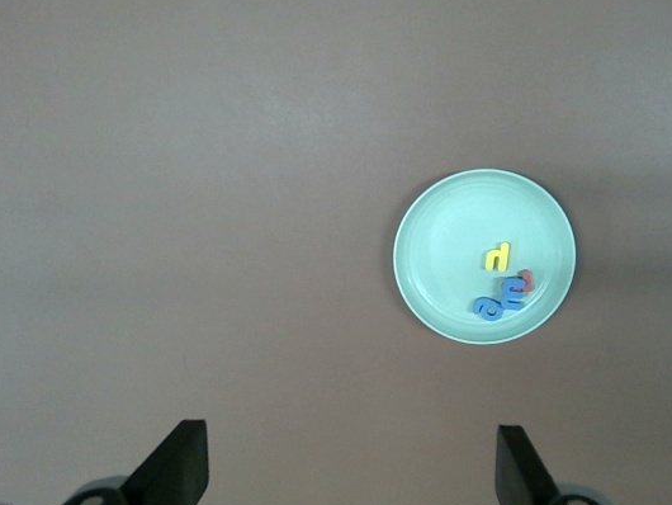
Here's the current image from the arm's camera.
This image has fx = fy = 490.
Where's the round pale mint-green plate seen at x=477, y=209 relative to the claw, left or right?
right
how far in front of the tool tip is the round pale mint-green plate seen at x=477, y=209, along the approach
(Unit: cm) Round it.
around 40 centimeters
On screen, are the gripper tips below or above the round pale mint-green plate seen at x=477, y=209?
below
